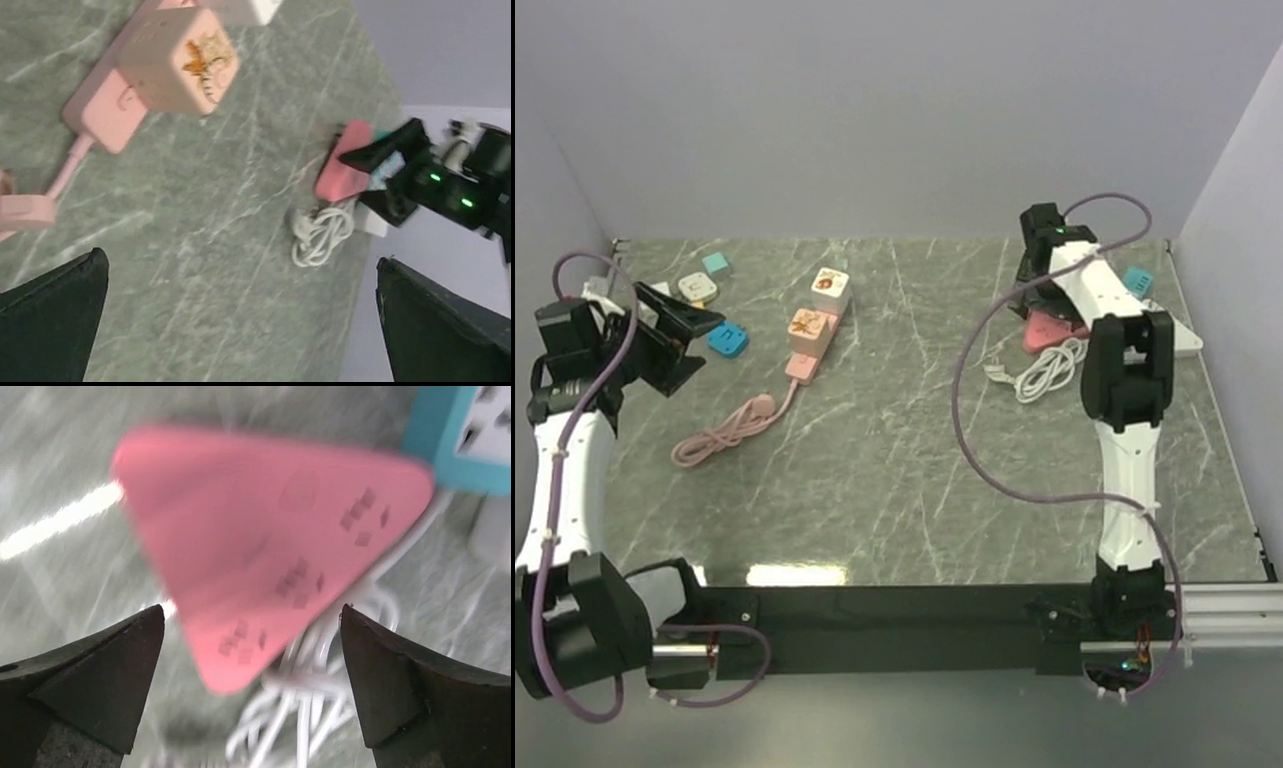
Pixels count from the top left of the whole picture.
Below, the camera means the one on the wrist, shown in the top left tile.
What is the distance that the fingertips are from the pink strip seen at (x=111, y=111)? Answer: approximately 22.6 cm
